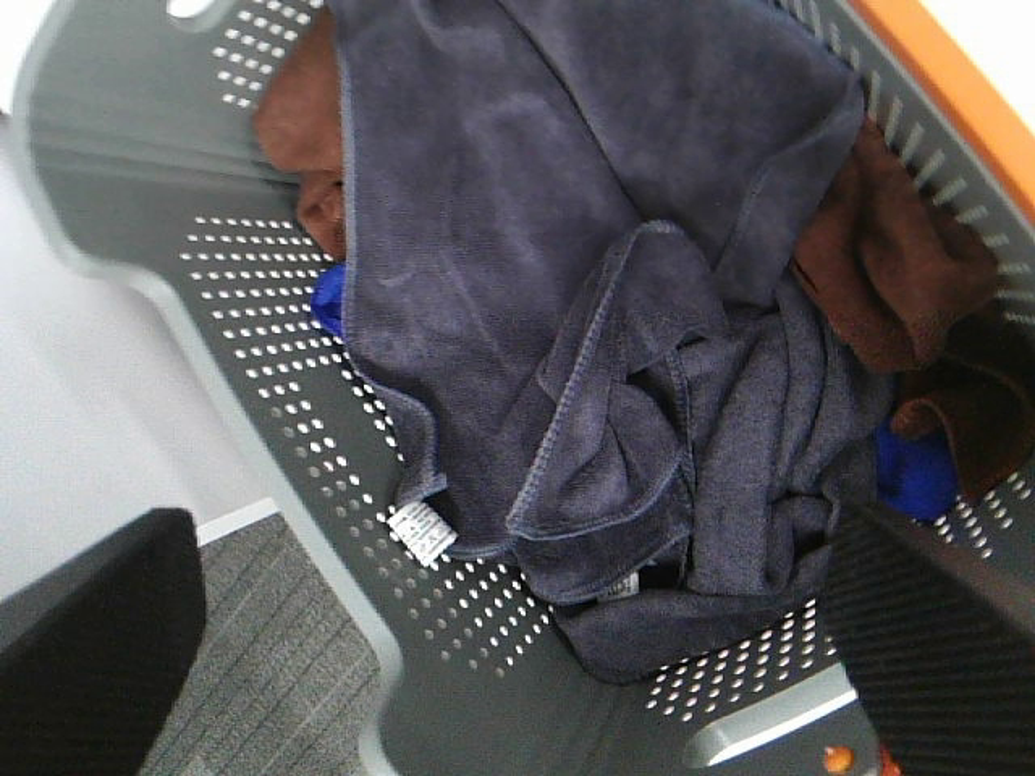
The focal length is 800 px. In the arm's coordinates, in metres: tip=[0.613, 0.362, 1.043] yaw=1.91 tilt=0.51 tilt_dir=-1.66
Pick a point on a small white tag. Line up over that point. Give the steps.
Small white tag: pixel (426, 534)
Going straight down, the gripper lands at: (766, 351)
Offset right in the image ≈ -0.125 m
Offset up in the image ≈ -0.080 m
Image right, in the arm's axes = (cos(yaw), sin(yaw)) = (cos(1.91), sin(1.91)) = (-0.333, 0.943)
Image up, in the arm's axes = (-sin(yaw), cos(yaw)) = (-0.943, -0.333)
Move = offset right * image right + offset up * image up = -0.125 * (-0.333, 0.943) + (-0.080) * (-0.943, -0.333) = (0.117, -0.091) m
Target = tip + move = (0.613, 0.362) + (0.117, -0.091) = (0.730, 0.271) m
Length of the move = sqrt(0.117^2 + (-0.091)^2) = 0.148 m
Lined up before the move (within 0.02 m)? 0.148 >= 0.02, so no
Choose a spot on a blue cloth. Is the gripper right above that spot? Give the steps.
Blue cloth: pixel (917, 484)
Going straight down, the gripper lands at: (766, 351)
Offset right in the image ≈ 0.060 m
Offset up in the image ≈ -0.047 m
Image right, in the arm's axes = (cos(yaw), sin(yaw)) = (cos(1.91), sin(1.91)) = (-0.333, 0.943)
Image up, in the arm's axes = (-sin(yaw), cos(yaw)) = (-0.943, -0.333)
Move = offset right * image right + offset up * image up = 0.060 * (-0.333, 0.943) + (-0.047) * (-0.943, -0.333) = (0.024, 0.072) m
Target = tip + move = (0.613, 0.362) + (0.024, 0.072) = (0.637, 0.434) m
Length of the move = sqrt(0.024^2 + 0.072^2) = 0.076 m
Lined up (within 0.02 m)? 0.076 >= 0.02, so no
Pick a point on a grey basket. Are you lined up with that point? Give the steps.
Grey basket: pixel (156, 193)
Going straight down, the gripper lands at: (766, 351)
Offset right in the image ≈ -0.265 m
Offset up in the image ≈ 0.062 m
Image right, in the arm's axes = (cos(yaw), sin(yaw)) = (cos(1.91), sin(1.91)) = (-0.333, 0.943)
Image up, in the arm's axes = (-sin(yaw), cos(yaw)) = (-0.943, -0.333)
Move = offset right * image right + offset up * image up = -0.265 * (-0.333, 0.943) + 0.062 * (-0.943, -0.333) = (0.030, -0.271) m
Target = tip + move = (0.613, 0.362) + (0.030, -0.271) = (0.643, 0.091) m
Length of the move = sqrt(0.030^2 + (-0.271)^2) = 0.273 m
Lined up (within 0.02 m)? 0.273 >= 0.02, so no
